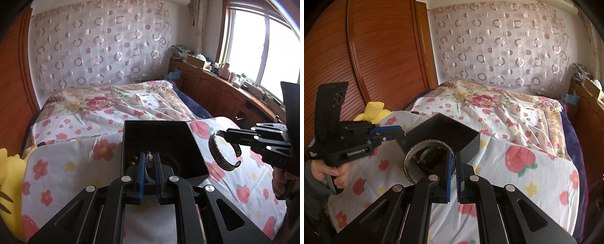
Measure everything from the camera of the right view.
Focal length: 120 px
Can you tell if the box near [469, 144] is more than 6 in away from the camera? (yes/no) yes
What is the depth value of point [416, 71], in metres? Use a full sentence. The estimated depth of point [416, 71] from the camera is 1.073 m.
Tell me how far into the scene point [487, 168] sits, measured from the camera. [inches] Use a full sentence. Relative to the camera, point [487, 168] sits at a depth of 8.5 in.
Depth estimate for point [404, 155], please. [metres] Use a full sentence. From where the picture was taken, point [404, 155] is about 0.265 m away.
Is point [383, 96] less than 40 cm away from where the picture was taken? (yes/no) no
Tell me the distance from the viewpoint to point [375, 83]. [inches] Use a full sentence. From the viewpoint of this photo, point [375, 83] is 27.9 in away.
